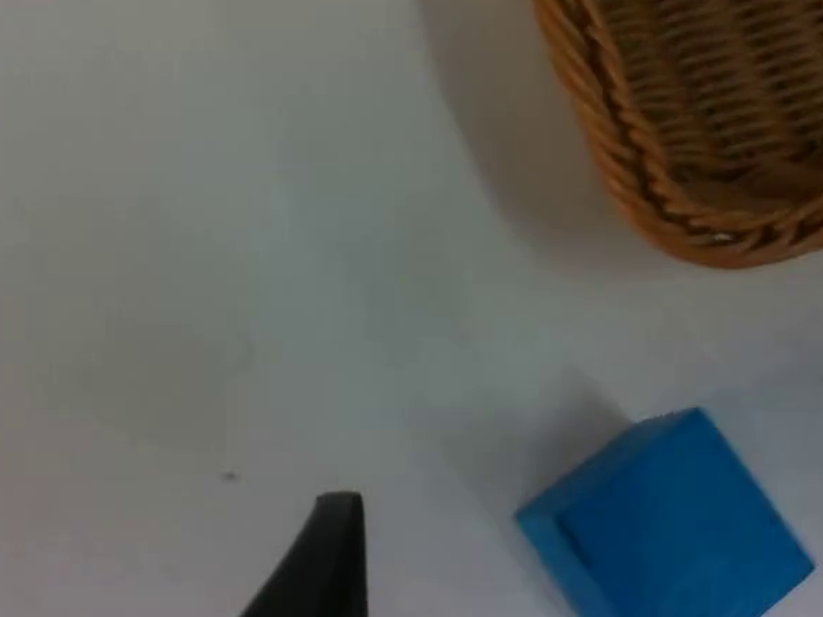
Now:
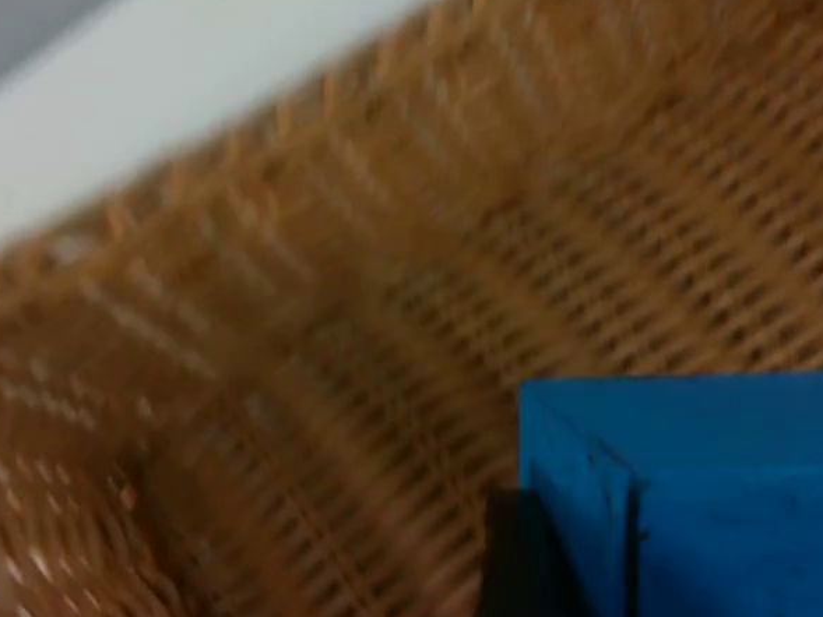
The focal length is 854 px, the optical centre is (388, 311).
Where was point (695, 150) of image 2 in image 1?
out of view
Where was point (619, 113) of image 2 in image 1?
out of view
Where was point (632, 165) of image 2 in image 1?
out of view
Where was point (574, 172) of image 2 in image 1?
out of view
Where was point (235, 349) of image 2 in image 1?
out of view
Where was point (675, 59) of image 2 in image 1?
out of view
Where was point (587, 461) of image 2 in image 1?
on the gripper
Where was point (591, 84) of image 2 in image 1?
out of view
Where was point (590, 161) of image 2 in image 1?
out of view
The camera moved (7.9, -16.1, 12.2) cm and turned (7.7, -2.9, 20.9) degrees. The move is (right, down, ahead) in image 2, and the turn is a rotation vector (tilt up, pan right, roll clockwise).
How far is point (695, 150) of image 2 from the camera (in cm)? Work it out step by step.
Match in image 1: out of view, so can't triangulate
Depth by eye ≈ 20.9 cm
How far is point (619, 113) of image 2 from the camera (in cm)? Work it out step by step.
Match in image 1: out of view, so can't triangulate
Depth by eye ≈ 21.5 cm
